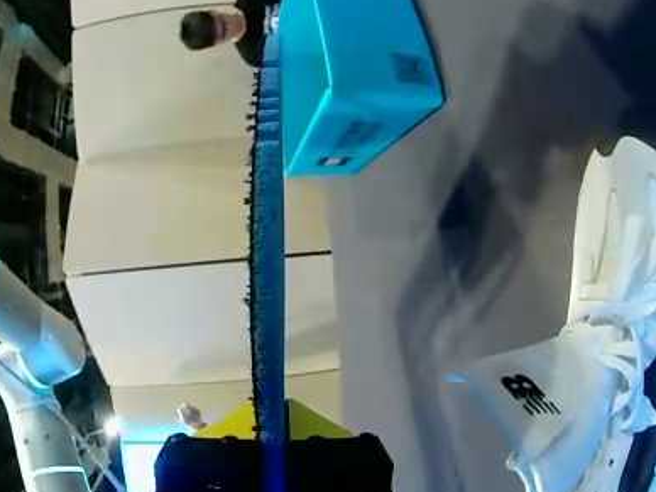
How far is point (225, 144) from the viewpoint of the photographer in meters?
1.77

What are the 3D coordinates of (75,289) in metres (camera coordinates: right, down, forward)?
(-1.221, 0.200, 1.406)

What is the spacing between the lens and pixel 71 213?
147.0cm

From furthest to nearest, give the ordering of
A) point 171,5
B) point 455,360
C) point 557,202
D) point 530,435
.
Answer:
point 171,5, point 455,360, point 557,202, point 530,435

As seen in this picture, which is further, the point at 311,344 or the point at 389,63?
the point at 311,344

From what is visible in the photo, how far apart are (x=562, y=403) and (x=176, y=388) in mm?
2097

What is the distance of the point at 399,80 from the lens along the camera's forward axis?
0.37 m

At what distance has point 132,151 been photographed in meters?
1.67

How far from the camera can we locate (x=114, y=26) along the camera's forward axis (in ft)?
4.59

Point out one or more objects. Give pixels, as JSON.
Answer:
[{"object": "insole", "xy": [267, 193]}, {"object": "shoe", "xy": [607, 364]}]

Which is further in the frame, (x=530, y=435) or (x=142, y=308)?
(x=142, y=308)

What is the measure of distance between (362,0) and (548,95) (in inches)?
10.19

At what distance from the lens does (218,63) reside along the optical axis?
1.65 meters

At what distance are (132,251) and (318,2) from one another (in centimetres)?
148.4

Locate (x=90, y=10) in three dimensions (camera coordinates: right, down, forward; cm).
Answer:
(-123.3, -135.8, 132.2)

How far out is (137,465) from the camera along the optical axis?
1.57 m

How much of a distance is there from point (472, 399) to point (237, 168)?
161.6cm

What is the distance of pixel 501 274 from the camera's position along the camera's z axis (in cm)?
32.7
